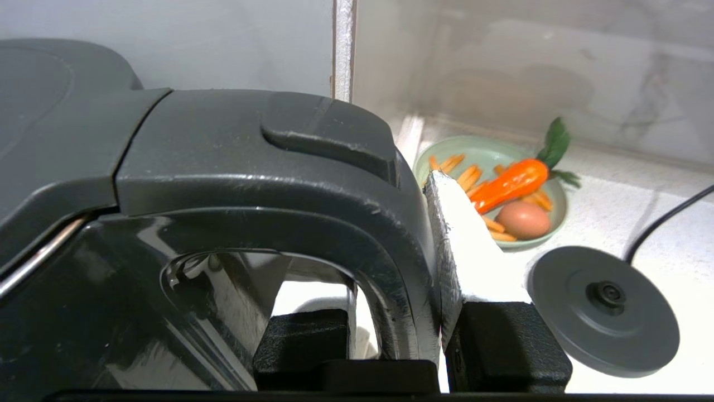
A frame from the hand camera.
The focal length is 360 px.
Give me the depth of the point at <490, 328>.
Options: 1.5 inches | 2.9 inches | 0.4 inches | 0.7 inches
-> 2.9 inches
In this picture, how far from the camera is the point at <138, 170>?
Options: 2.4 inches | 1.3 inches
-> 2.4 inches
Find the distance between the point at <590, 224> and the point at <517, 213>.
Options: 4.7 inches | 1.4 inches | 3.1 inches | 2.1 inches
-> 4.7 inches
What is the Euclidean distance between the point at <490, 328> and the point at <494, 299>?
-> 0.3 inches
